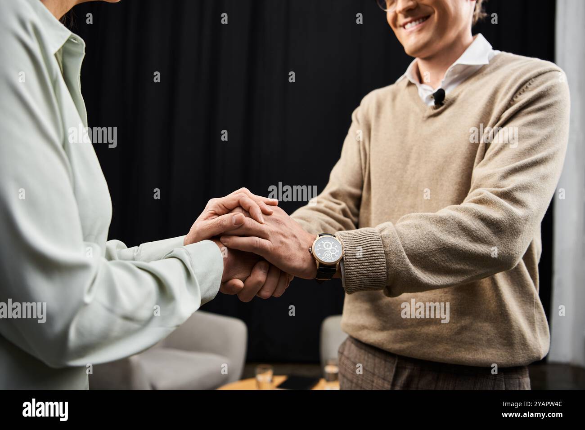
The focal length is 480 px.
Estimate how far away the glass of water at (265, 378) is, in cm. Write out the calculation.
Edges: (264, 364), (264, 389)
Real size ≈ 11.1 cm
Size in the image = 389 − 364 = 25 px
Distance from the camera = focal length × real size / size in the image = 480 × 11.1 / 25 = 213.1 cm
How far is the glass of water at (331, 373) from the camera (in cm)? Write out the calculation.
Edges: (330, 359), (331, 389)
Real size ≈ 13.5 cm
Size in the image = √((331 − 330)² + (389 − 359)²) = 30 px
Distance from the camera = focal length × real size / size in the image = 480 × 13.5 / 30 = 216.0 cm
